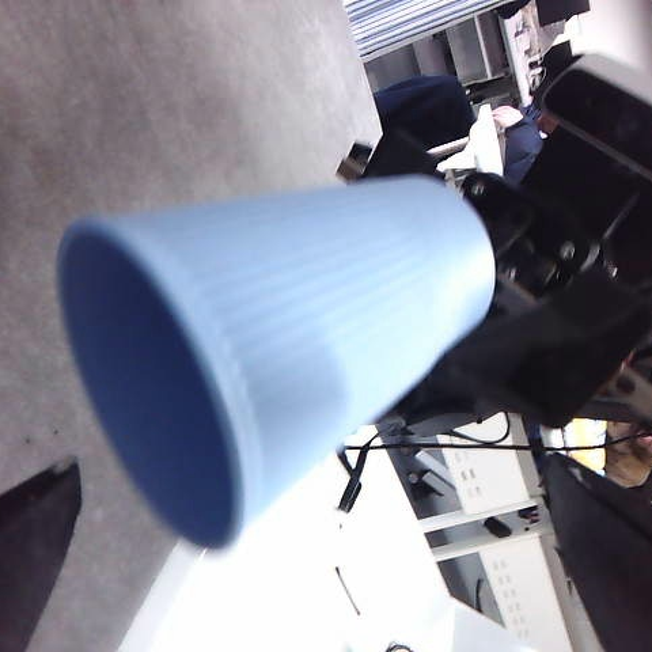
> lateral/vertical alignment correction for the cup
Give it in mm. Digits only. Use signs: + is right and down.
[-7, -33]
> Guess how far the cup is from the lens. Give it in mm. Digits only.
103
